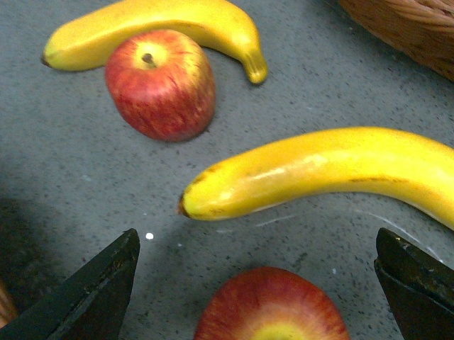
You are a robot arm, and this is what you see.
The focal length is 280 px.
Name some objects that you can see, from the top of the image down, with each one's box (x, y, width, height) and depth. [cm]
- yellow banana: [42, 0, 225, 84]; 23.3 cm
- red apple: [105, 30, 111, 112]; 16.4 cm
- yellow banana: [179, 127, 275, 103]; 15.9 cm
- red apple: [194, 267, 156, 73]; 11.1 cm

